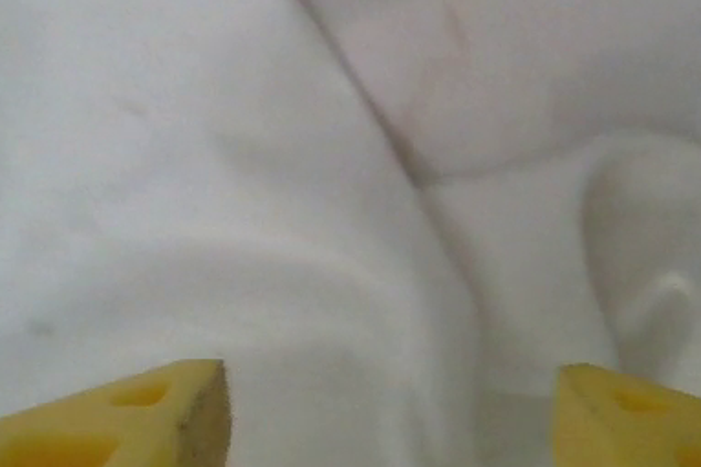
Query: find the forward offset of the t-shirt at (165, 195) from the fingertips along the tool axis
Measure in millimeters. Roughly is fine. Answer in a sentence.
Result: The gripper's remaining advance to be level with the t-shirt at (165, 195) is 76 millimetres.
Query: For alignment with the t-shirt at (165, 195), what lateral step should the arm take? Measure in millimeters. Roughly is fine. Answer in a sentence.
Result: Seen from the wrist camera, the t-shirt at (165, 195) is offset from the fingertips by 53 millimetres to the left.
